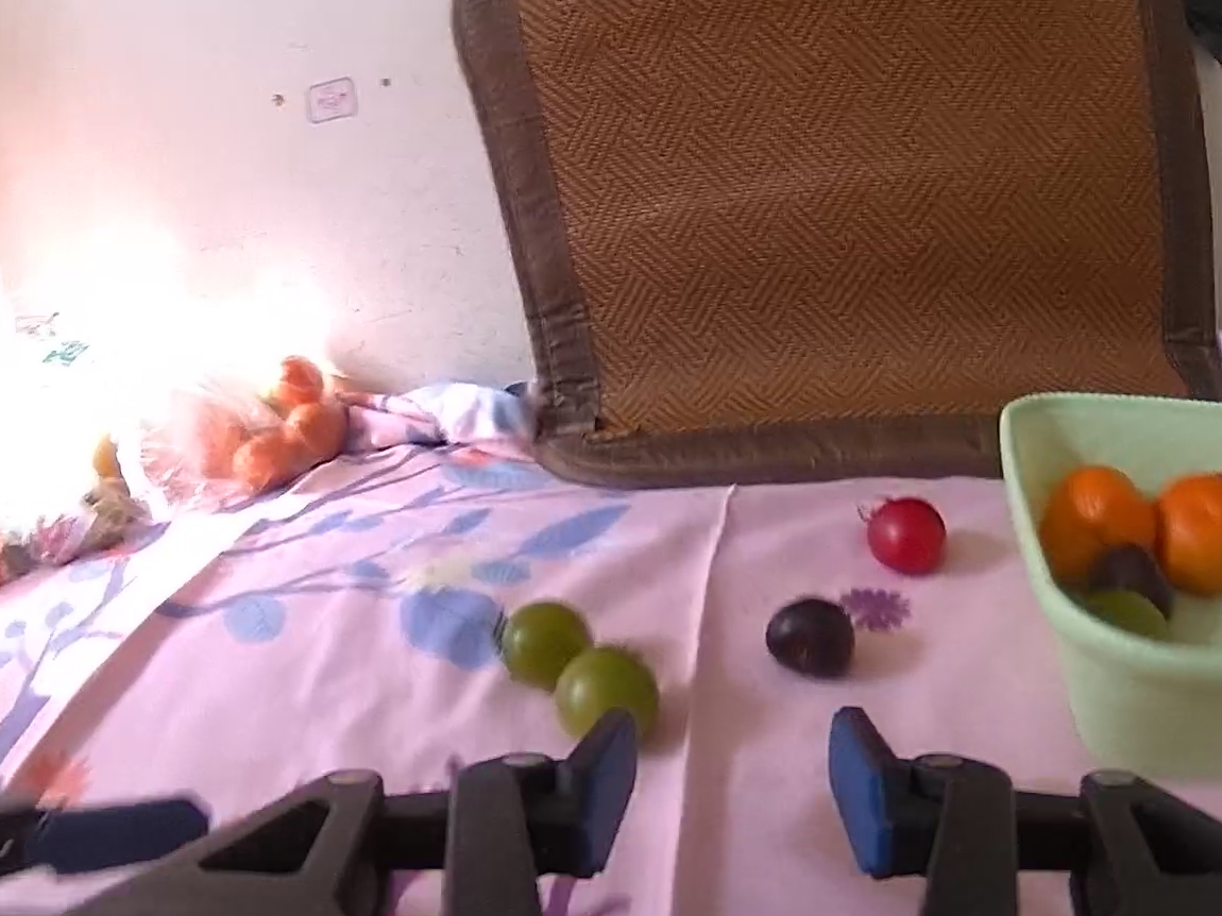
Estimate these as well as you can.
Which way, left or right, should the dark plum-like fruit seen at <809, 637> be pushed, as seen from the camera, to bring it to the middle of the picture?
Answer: Left.
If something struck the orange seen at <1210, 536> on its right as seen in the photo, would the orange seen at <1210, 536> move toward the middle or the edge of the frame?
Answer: The middle.
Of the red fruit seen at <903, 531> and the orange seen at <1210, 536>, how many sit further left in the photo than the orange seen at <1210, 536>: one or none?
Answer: One.
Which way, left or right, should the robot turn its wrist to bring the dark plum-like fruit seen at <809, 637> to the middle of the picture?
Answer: Right.
